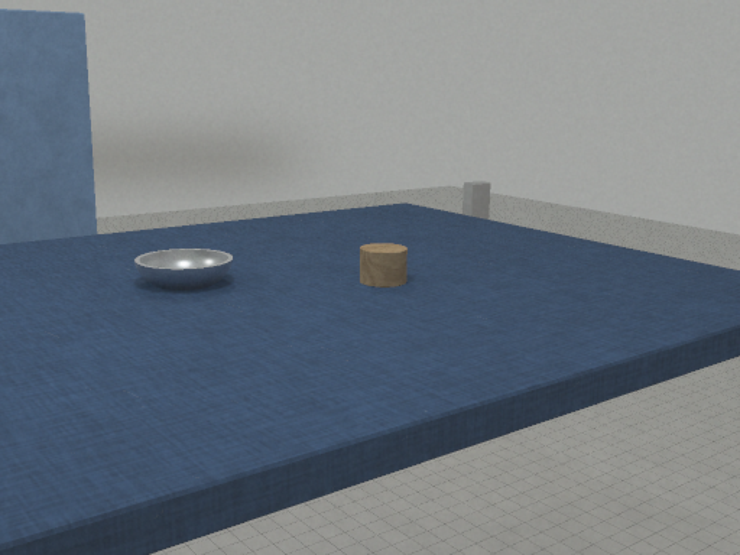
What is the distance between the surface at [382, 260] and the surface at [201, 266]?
~191mm.
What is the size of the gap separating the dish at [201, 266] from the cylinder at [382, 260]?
~127mm.
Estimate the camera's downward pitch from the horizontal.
~14°.
